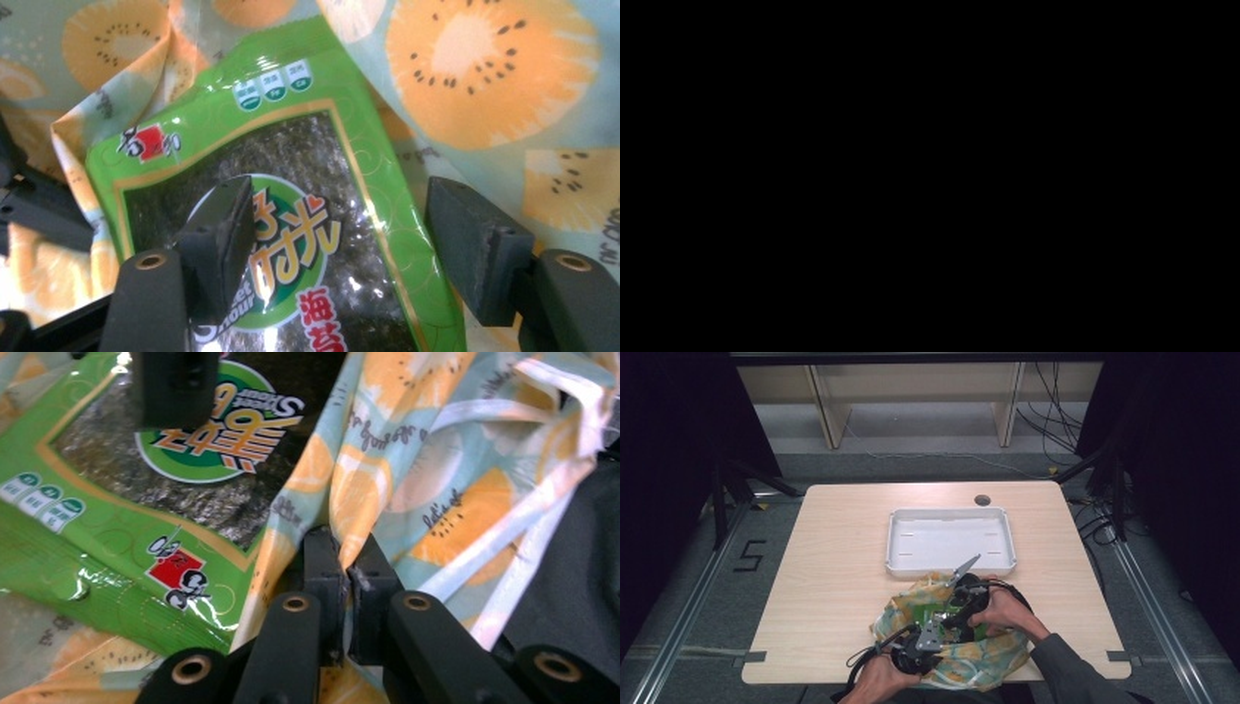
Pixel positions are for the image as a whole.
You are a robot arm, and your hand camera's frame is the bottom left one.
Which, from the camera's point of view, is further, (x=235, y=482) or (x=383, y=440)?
(x=235, y=482)

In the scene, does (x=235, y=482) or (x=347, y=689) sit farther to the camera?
(x=235, y=482)

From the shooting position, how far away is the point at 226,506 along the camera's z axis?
0.346 feet

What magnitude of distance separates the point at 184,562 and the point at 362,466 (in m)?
0.059

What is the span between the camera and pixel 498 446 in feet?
0.387

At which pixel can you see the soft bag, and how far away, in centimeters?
(456, 462), 11.7 centimeters

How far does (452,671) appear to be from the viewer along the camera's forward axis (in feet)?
0.159

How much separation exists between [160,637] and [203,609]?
1.6 cm

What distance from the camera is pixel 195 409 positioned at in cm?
10.4

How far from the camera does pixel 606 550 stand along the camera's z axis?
0.527 ft

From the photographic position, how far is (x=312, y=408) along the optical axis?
12.0cm

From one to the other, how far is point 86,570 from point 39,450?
1.96 inches

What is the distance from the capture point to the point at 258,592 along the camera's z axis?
0.081m

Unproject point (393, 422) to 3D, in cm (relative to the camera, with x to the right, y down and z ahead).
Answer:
(2.3, -2.9, 8.9)

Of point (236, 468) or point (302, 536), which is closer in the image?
point (302, 536)

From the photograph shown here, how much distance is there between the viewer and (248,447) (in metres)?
0.113

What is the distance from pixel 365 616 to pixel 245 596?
31 mm

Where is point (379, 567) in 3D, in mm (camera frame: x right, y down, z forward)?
(16, 9, 76)
